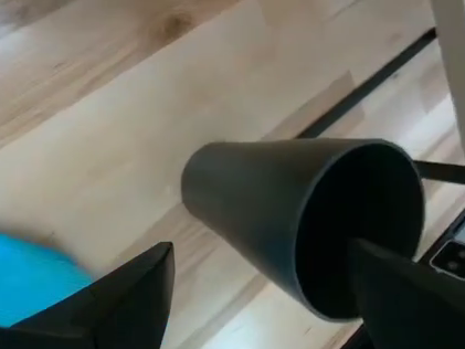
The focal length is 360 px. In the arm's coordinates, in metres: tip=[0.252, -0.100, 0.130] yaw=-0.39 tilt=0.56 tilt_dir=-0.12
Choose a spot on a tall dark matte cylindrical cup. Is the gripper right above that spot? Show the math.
Tall dark matte cylindrical cup: pixel (291, 196)
Going straight down, the gripper lands at: (131, 186)
Error right in the picture ≈ 0.024 m
Error up in the picture ≈ 0.013 m, after correcting for the viewing angle (in raw pixels, the point is below the landing spot)
Picture right, in the arm's axes = (cos(yaw), sin(yaw)) = (cos(-0.39), sin(-0.39)) = (0.925, -0.380)
Picture up, in the arm's axes = (-sin(yaw), cos(yaw)) = (0.380, 0.925)
Move = error right * picture right + error up * picture up = 0.024 * (0.925, -0.380) + 0.013 * (0.380, 0.925) = (0.027, 0.003) m
New position = tip + move = (0.252, -0.100) + (0.027, 0.003) = (0.279, -0.097) m
Distance to move = sqrt(0.027^2 + 0.003^2) = 0.027 m
Lined up (within 0.02 m)? 0.027 >= 0.02, so no
